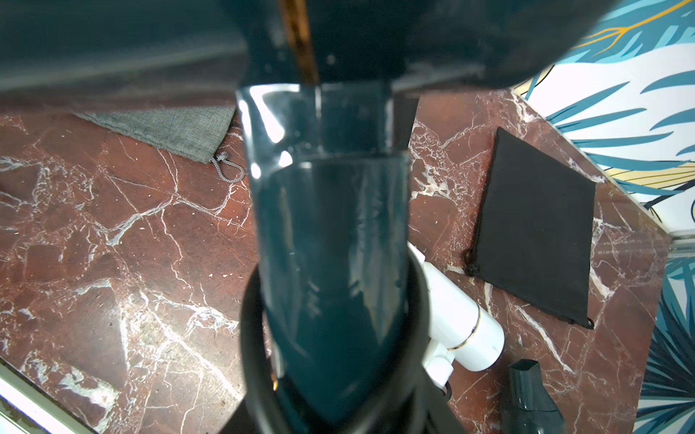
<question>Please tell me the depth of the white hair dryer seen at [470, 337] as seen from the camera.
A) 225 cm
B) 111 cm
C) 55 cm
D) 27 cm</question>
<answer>D</answer>
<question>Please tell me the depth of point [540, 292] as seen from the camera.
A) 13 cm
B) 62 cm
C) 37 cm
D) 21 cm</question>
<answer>C</answer>
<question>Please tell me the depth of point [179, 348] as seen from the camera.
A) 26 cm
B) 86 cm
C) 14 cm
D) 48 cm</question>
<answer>A</answer>
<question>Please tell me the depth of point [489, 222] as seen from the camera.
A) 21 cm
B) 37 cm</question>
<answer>B</answer>
